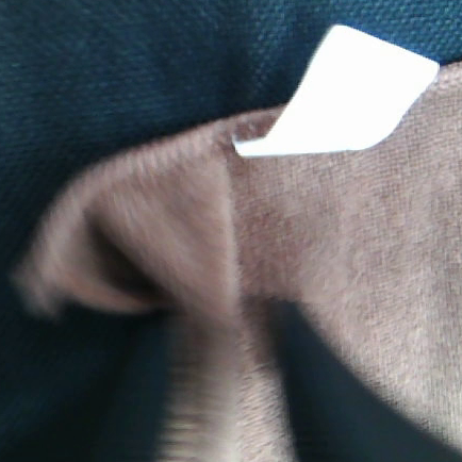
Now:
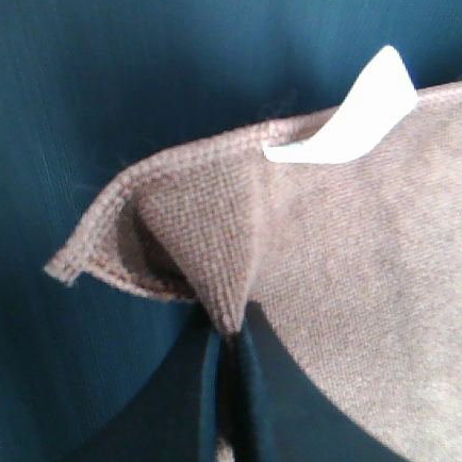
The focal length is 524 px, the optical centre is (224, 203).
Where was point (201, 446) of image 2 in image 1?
on the gripper
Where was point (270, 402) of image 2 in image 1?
on the gripper
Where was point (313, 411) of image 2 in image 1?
on the gripper
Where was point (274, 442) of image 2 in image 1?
on the gripper
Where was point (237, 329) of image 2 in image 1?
on the gripper
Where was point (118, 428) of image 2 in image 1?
on the gripper
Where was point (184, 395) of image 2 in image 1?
on the gripper
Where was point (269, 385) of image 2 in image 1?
on the gripper
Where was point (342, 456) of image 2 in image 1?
on the gripper
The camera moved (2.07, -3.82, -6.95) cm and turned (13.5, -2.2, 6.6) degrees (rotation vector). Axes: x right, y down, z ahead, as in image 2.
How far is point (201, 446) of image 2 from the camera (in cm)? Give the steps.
Same point in image 1: it moves with the camera, so can't triangulate
Estimated depth ≈ 6.6 cm
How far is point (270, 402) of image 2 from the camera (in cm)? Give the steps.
Same point in image 1: it moves with the camera, so can't triangulate
Estimated depth ≈ 7.7 cm
